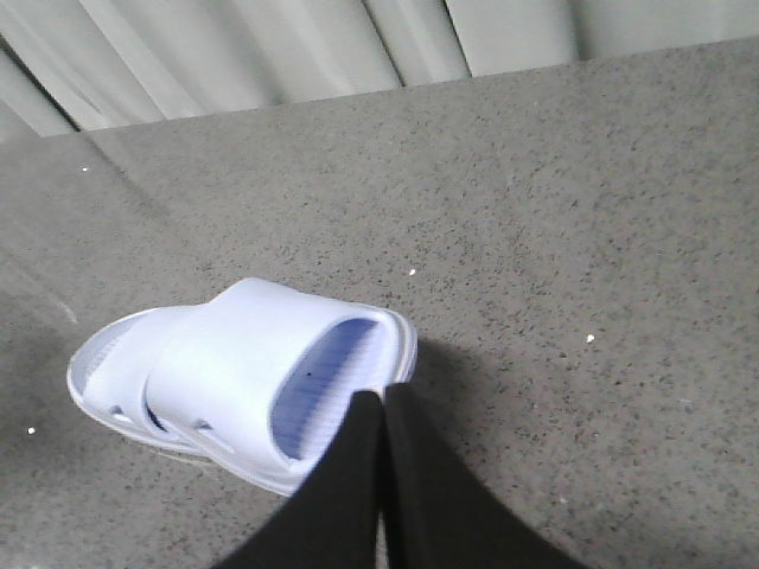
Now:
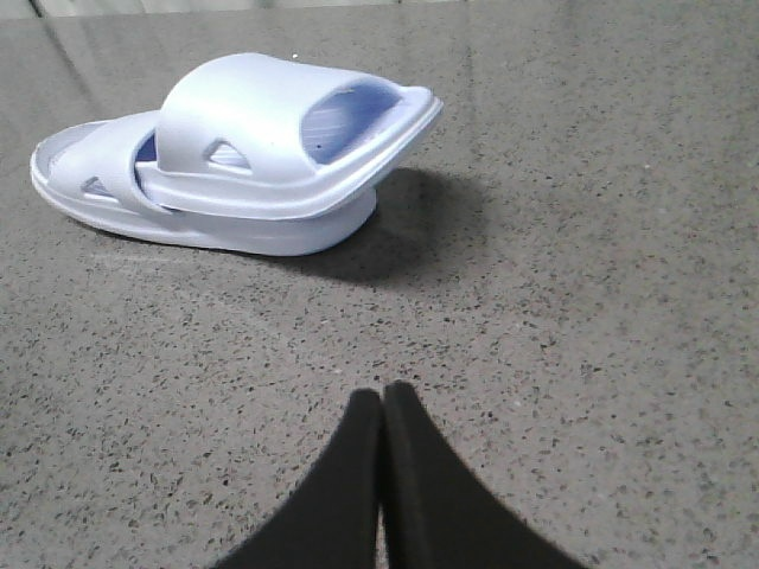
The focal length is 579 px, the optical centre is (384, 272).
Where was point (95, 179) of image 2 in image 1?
[118, 408]
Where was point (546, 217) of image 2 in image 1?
[561, 418]
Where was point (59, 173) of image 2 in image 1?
[91, 396]
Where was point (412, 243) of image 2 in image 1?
hidden
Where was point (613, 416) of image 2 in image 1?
out of view
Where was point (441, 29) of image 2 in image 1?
[445, 125]
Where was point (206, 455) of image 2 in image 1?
out of view
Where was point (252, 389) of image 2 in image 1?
out of view
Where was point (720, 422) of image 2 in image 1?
out of view
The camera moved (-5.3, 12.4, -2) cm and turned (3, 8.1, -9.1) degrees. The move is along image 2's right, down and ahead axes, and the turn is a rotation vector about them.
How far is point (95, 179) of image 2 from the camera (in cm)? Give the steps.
In image 1: (118, 408)
Lens distortion: small
Corrected for the turn = (118, 408) rotated by (-3, -8.1, 9.1) degrees = (-16, 398)
Disparity in y = 398 - 179 = 219 px
Pixels from centre = 398 - 272 = 126 px
Depth = (focal length · move down - pixels from centre · move ahead) / disparity = (579 · 12.4 - 126 · (-2)) / 219 = (7179.6 - (-252)) / 219 = 7431.6 / 219 = 33.9 cm
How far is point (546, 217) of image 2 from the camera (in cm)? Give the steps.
In image 1: (561, 418)
Lens distortion: small
Corrected for the turn = (561, 418) rotated by (-3, -8.1, 9.1) degrees = (450, 465)
Disparity in y = 465 - 217 = 248 px
Pixels from centre = 465 - 272 = 193 px
Depth = (focal length · move down - pixels from centre · move ahead) / disparity = (579 · 12.4 - 193 · (-2)) / 248 = (7179.6 - (-386)) / 248 = 7565.6 / 248 = 30.5 cm
